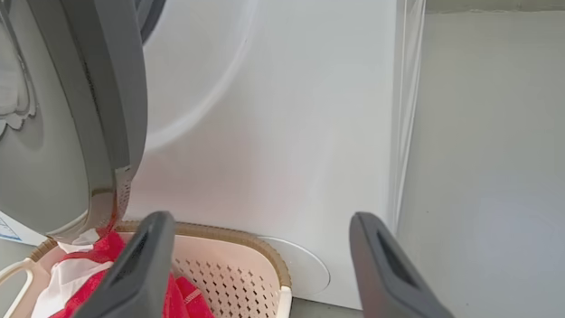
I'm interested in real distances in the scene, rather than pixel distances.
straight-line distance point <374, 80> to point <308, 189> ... 0.117 m.
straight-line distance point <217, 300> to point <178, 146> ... 0.198 m.
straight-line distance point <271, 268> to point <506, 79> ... 0.601 m.
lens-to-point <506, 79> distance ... 0.791 m.
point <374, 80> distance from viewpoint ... 0.282 m.
